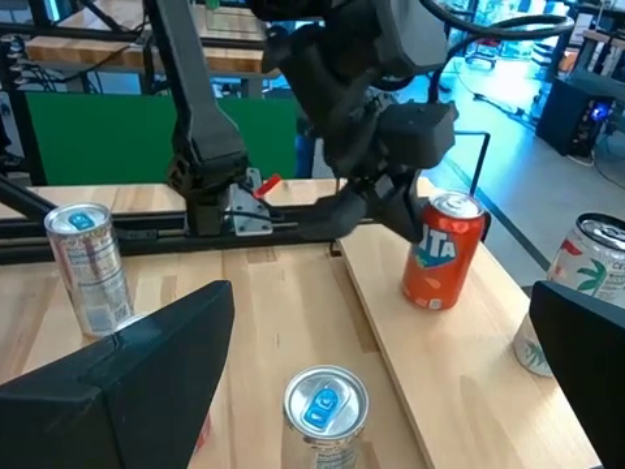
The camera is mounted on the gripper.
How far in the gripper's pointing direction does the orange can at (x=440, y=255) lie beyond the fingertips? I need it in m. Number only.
0.286

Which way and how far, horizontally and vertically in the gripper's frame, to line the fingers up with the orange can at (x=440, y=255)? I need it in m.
0.075 to the right, 0.114 down

